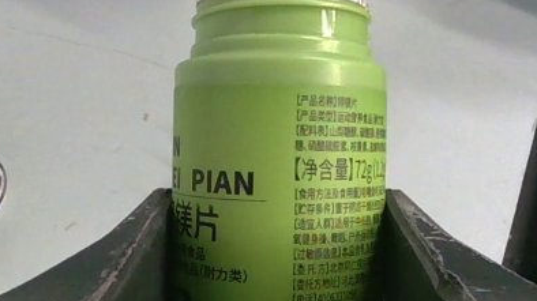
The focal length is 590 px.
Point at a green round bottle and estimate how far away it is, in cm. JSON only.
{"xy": [281, 136], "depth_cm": 11.1}
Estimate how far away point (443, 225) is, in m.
0.363
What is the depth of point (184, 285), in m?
0.121
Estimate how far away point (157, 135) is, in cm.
36.9
